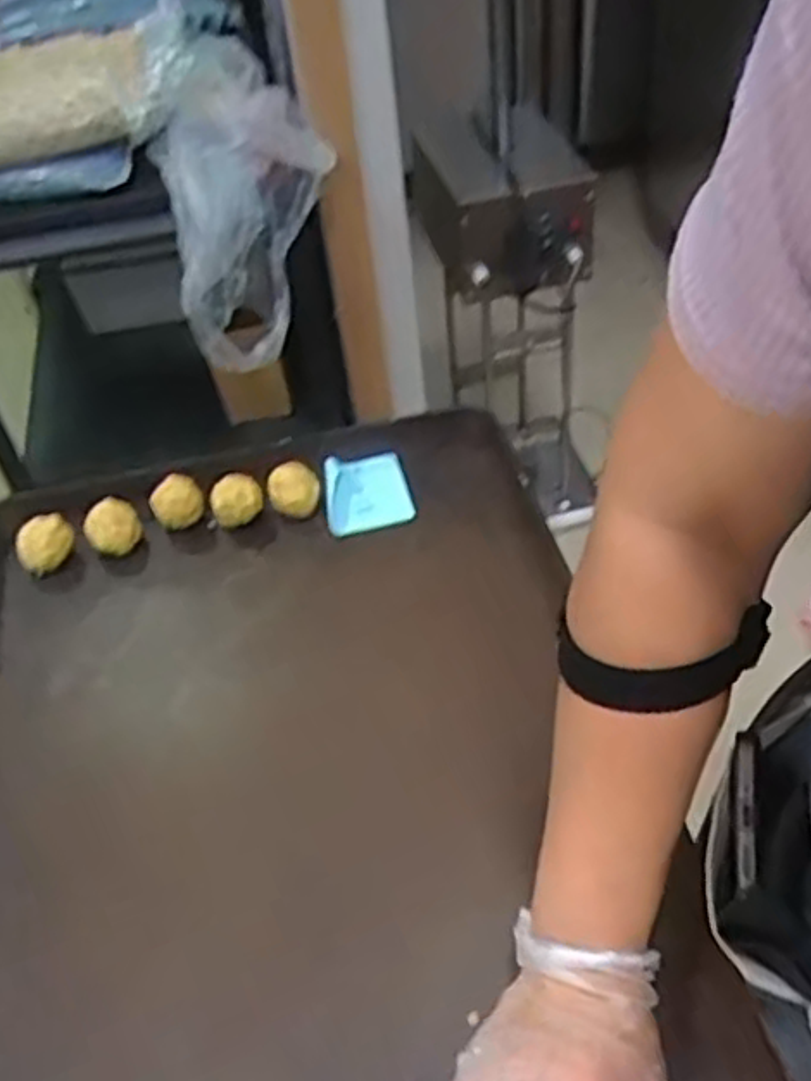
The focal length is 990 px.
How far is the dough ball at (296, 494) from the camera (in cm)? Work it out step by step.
Edges: (293, 460), (293, 520)
Actual size ≈ 4.5 cm
Size in pixels = 520 − 460 = 60 px
Depth = focal length × actual size ÷ size in pixels = 990 × 4.5 ÷ 60 = 74.2 cm
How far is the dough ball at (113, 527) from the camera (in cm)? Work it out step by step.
Edges: (113, 496), (113, 558)
Actual size ≈ 4.5 cm
Size in pixels = 558 − 496 = 62 px
Depth = focal length × actual size ÷ size in pixels = 990 × 4.5 ÷ 62 = 71.9 cm
